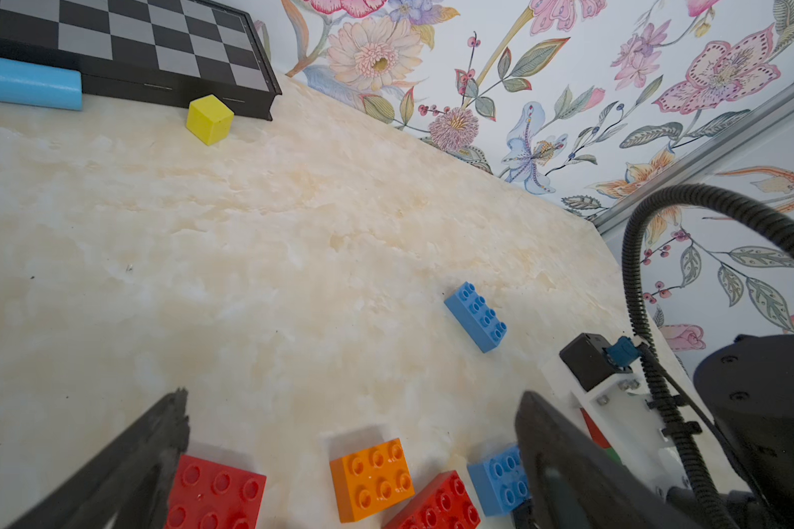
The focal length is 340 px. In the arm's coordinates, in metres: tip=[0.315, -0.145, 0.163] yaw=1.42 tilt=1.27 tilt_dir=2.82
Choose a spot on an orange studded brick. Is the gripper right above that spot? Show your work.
Orange studded brick: at (371, 474)
Where the gripper would land: (233, 485)
Gap right in the image ≈ 0.084 m
Gap up in the image ≈ 0.010 m
Image right, in the arm's axes = (cos(yaw), sin(yaw)) = (cos(1.42), sin(1.42)) = (0.150, 0.989)
Image up, in the arm's axes = (-sin(yaw), cos(yaw)) = (-0.989, 0.150)
Move = gap right * image right + gap up * image up = 0.084 * (0.150, 0.989) + 0.010 * (-0.989, 0.150) = (0.003, 0.085) m
Goal = tip + move = (0.315, -0.145) + (0.003, 0.085) = (0.318, -0.060) m
Distance to move = sqrt(0.003^2 + 0.085^2) = 0.085 m
Lined up (within 0.02 m)? 0.085 >= 0.02, so no
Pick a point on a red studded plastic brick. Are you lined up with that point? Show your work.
Red studded plastic brick: at (213, 494)
Where the gripper would land: (233, 485)
Gap right in the image ≈ -0.009 m
Gap up in the image ≈ -0.004 m
Image right, in the arm's axes = (cos(yaw), sin(yaw)) = (cos(1.42), sin(1.42)) = (0.150, 0.989)
Image up, in the arm's axes = (-sin(yaw), cos(yaw)) = (-0.989, 0.150)
Move = gap right * image right + gap up * image up = -0.009 * (0.150, 0.989) + (-0.004) * (-0.989, 0.150) = (0.003, -0.010) m
Goal = tip + move = (0.315, -0.145) + (0.003, -0.010) = (0.318, -0.155) m
Distance to move = sqrt(0.003^2 + (-0.010)^2) = 0.010 m
Lined up (within 0.02 m)? 0.010 < 0.02, so yes
